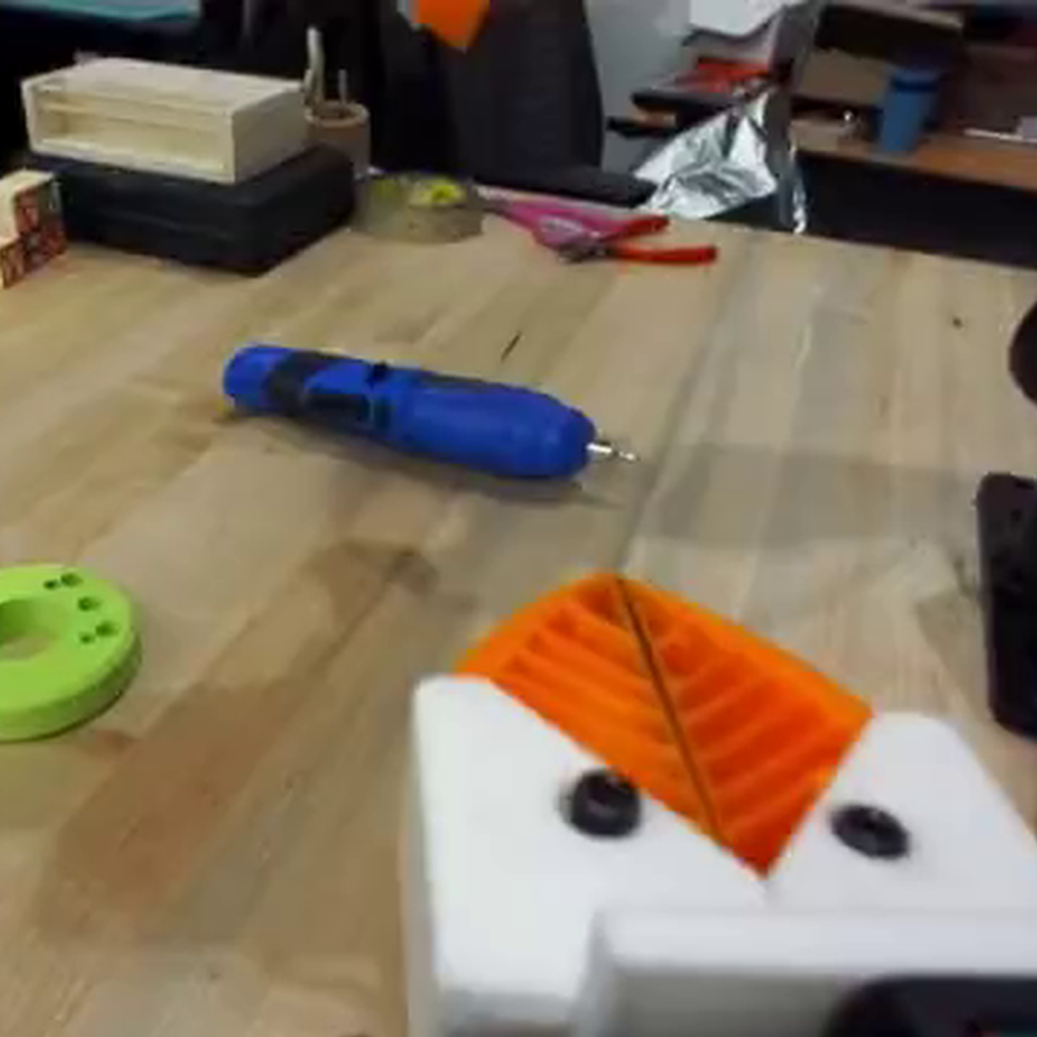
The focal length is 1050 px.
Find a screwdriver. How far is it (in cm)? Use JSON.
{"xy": [499, 430], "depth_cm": 52.5}
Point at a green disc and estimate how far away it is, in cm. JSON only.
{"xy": [15, 650], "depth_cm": 42.3}
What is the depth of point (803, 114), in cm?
186.3
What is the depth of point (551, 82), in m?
1.59
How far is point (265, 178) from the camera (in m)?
0.78
